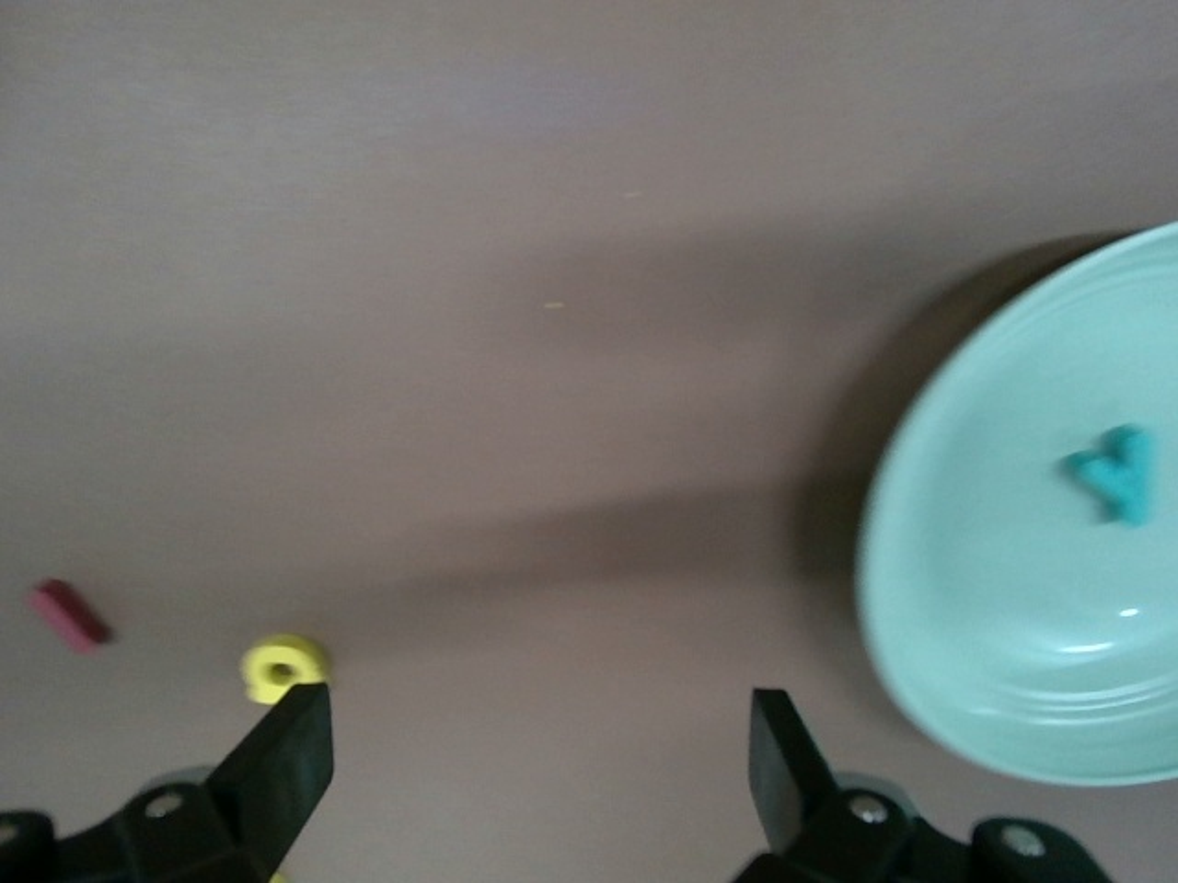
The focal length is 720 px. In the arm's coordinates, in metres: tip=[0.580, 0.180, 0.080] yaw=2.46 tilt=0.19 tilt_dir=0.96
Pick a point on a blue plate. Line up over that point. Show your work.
Blue plate: at (1020, 602)
Spot straight below the gripper: (556, 541)
Gap right in the image ≈ 0.165 m
Gap up in the image ≈ -0.024 m
Image right, in the arm's axes = (cos(yaw), sin(yaw)) = (cos(2.46), sin(2.46)) = (-0.777, 0.630)
Image up, in the arm's axes = (-sin(yaw), cos(yaw)) = (-0.630, -0.777)
Move = gap right · image right + gap up · image up = 0.165 · (-0.777, 0.630) + (-0.024) · (-0.630, -0.777) = (-0.113, 0.123) m
Target = tip + move = (0.580, 0.180) + (-0.113, 0.123) = (0.467, 0.303) m
Length of the move = √((-0.113)² + 0.123²) = 0.167 m
Lined up before moving (within 0.02 m)? 0.167 ≥ 0.02, so no
